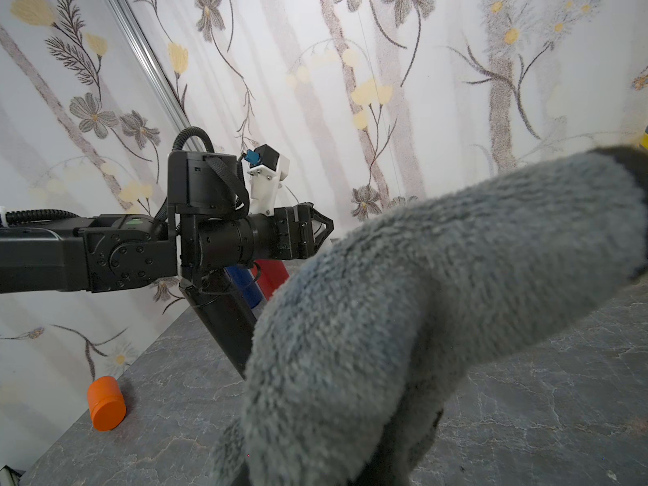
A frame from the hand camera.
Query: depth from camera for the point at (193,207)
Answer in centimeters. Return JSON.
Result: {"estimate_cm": 26.1}
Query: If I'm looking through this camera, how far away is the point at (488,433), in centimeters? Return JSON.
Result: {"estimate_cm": 32.0}
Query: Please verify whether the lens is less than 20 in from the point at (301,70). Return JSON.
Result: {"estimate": false}
